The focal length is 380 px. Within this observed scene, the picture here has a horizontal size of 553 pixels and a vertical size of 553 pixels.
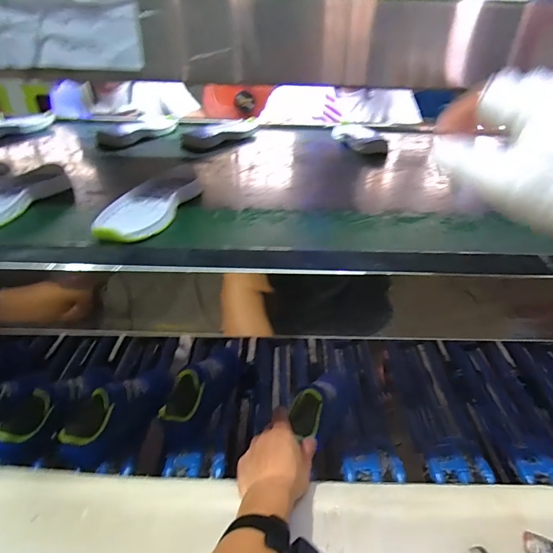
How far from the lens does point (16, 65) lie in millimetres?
367

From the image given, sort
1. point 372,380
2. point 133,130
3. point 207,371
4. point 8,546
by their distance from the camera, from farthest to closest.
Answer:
point 133,130
point 372,380
point 207,371
point 8,546

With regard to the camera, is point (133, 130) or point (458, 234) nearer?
point (458, 234)

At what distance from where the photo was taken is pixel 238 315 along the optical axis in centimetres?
61.8

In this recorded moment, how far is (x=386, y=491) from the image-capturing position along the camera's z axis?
50.0 centimetres

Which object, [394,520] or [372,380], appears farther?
[372,380]

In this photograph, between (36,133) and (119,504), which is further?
(36,133)

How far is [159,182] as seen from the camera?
0.56 m

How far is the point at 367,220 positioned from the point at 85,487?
501 millimetres

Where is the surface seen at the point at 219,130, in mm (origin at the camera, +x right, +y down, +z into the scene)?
(-128, -326, 840)

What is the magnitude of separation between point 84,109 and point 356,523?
4.375 ft

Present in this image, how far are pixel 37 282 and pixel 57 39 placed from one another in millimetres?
468

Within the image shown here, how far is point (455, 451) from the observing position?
2.003 ft

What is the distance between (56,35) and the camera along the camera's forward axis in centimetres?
35.3

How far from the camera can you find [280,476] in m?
0.46

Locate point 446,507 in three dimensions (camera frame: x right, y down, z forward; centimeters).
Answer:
(21.6, 29.3, 47.8)

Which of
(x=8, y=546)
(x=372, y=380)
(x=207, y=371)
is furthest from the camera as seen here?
(x=372, y=380)

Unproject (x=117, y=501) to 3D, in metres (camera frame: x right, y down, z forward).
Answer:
(-0.201, 0.285, 0.478)

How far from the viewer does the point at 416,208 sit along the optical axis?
52.2cm

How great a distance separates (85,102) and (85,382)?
0.99 m

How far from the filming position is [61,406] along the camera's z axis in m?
0.59

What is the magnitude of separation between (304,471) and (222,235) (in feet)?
1.05

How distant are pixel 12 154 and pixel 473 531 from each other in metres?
0.89
